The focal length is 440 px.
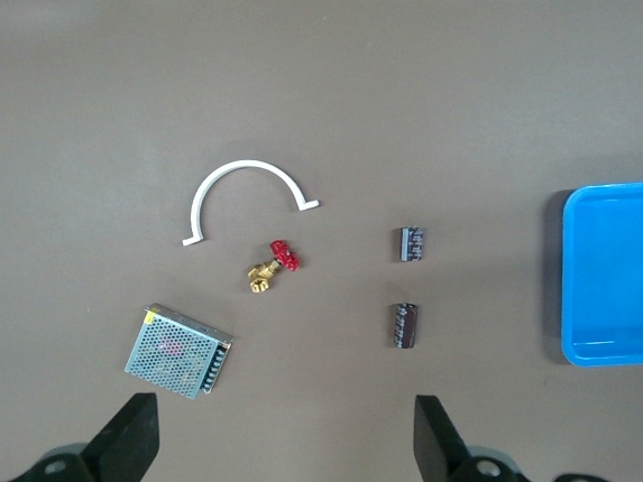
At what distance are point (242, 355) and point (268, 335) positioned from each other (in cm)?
5.1

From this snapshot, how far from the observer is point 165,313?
626 millimetres

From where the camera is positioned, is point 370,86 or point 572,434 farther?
point 572,434

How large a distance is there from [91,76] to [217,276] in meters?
0.334

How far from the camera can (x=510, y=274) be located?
651 millimetres

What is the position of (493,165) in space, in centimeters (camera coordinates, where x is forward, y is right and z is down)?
(63.6, 24.8, -10.9)

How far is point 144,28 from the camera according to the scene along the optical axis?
0.609 m

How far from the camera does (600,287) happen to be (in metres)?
0.654

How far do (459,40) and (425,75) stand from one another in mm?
66

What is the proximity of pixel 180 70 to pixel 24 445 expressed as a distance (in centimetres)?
62.6

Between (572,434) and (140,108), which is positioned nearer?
(140,108)

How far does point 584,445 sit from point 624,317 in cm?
21.3

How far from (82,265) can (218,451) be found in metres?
0.354

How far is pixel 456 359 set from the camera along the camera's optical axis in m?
0.662

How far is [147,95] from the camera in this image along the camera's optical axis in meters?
0.617

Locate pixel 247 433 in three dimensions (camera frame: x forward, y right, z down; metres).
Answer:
(0.666, -0.116, 0.301)

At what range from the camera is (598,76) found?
0.629m

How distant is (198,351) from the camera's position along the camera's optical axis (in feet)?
2.038

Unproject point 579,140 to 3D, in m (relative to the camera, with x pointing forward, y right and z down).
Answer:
(0.636, 0.373, -0.145)

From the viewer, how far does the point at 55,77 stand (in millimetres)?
612

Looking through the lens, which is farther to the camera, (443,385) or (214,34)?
(443,385)
